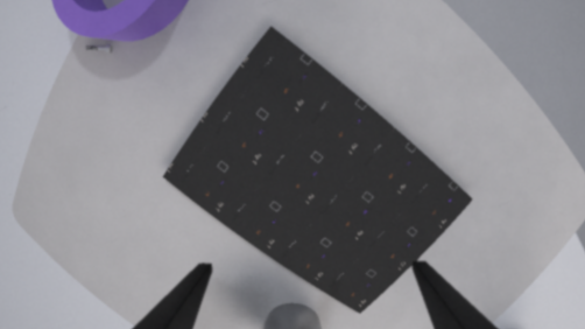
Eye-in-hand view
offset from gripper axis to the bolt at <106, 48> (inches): 7 to the left, then 4 up
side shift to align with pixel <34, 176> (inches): 11 to the left
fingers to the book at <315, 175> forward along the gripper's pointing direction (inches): 4
